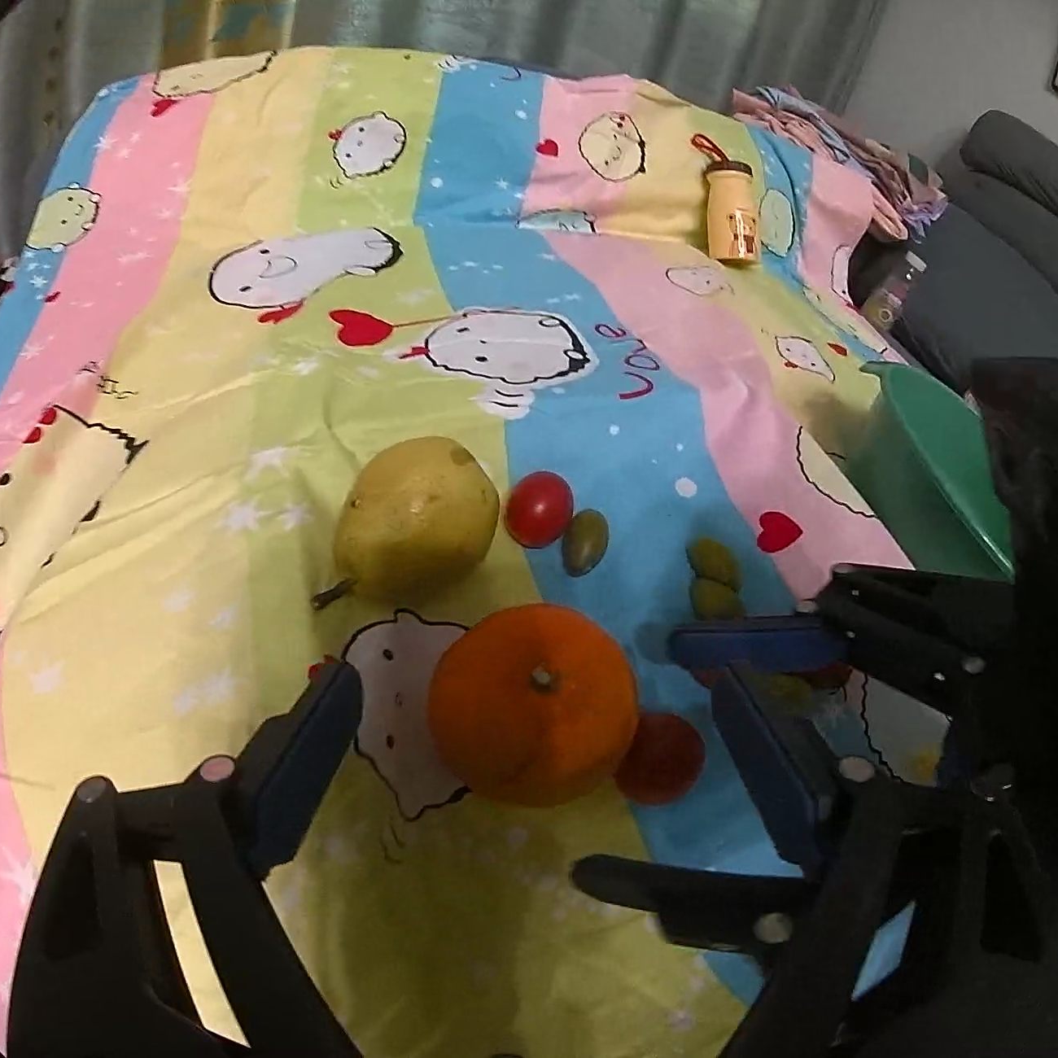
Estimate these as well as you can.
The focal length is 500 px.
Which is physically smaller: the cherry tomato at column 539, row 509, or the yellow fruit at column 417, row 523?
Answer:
The cherry tomato
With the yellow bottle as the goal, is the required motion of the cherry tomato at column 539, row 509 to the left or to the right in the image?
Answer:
Right
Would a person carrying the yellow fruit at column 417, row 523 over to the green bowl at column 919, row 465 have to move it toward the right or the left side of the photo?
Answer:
Right
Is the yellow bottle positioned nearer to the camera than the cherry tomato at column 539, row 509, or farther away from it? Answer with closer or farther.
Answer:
Farther
